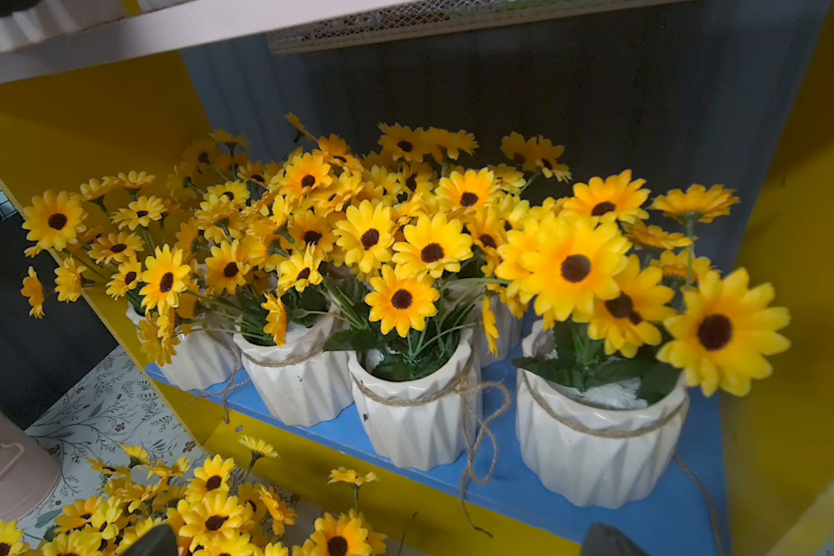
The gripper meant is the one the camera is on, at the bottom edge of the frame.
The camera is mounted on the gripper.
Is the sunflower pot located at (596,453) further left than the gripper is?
no
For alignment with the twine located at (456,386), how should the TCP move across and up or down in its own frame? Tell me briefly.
You'd move 4.1cm to the right and 6.9cm down.
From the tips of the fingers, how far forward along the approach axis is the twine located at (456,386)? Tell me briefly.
Around 15.5cm to go.
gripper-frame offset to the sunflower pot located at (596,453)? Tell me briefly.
Go 11.2cm to the right, 7.6cm down and 10.9cm forward.
